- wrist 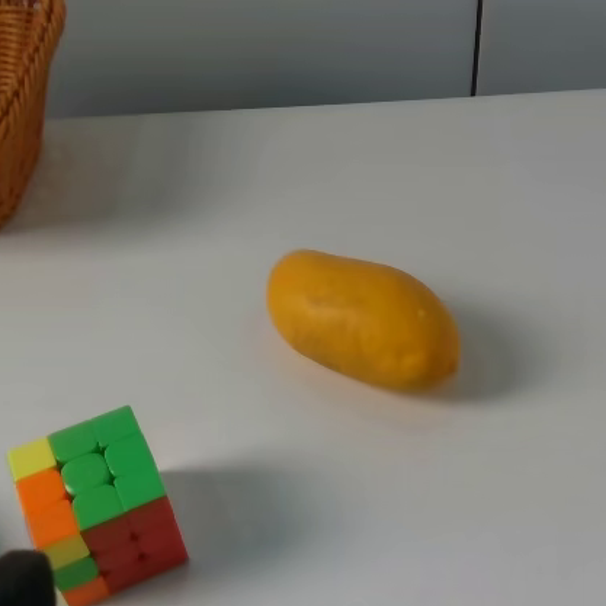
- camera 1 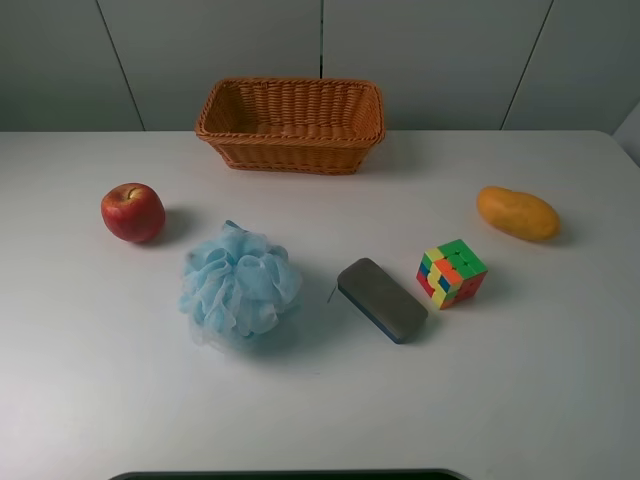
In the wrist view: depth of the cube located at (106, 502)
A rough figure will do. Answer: 14 inches
